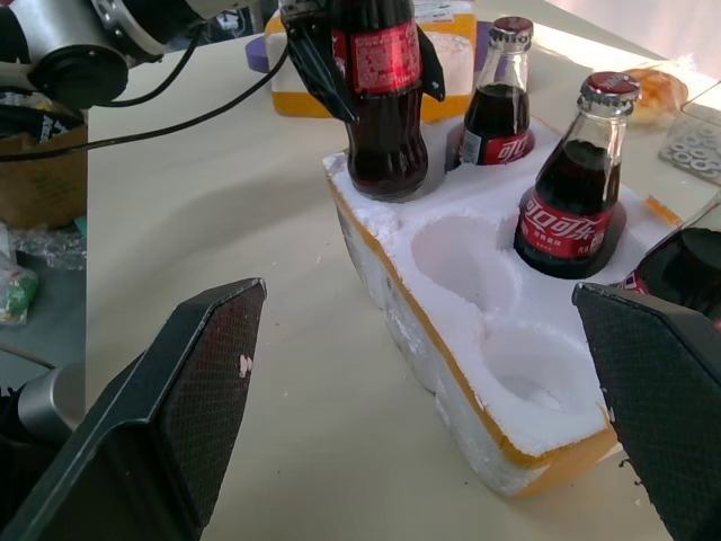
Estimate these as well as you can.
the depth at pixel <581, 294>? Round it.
About 0.10 metres
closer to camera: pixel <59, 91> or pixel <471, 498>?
Pixel <471, 498>
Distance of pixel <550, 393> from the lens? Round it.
About 0.22 metres
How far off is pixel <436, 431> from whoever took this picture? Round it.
About 0.29 metres
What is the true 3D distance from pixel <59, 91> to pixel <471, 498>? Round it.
About 0.38 metres
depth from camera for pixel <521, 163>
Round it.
About 0.32 metres
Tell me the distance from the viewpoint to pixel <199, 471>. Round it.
About 0.07 metres
